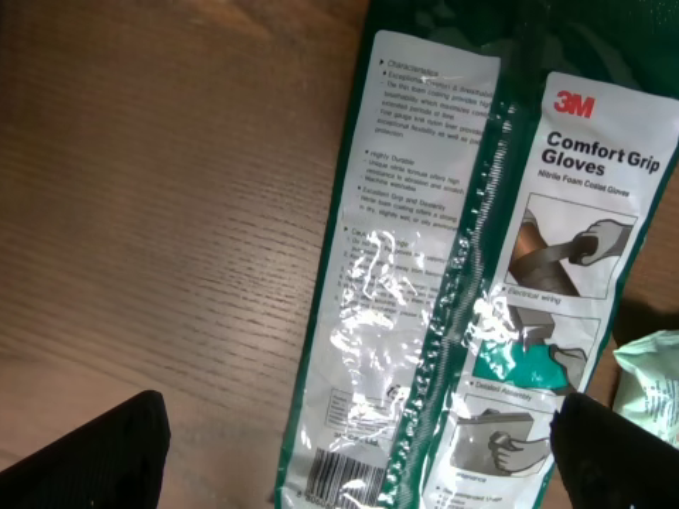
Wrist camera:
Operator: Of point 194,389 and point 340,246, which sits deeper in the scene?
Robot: point 194,389
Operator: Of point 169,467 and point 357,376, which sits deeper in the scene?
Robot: point 169,467
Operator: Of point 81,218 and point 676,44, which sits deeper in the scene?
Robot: point 81,218
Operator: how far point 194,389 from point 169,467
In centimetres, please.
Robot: 5.3 cm
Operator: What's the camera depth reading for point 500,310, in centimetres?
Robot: 19.4 cm
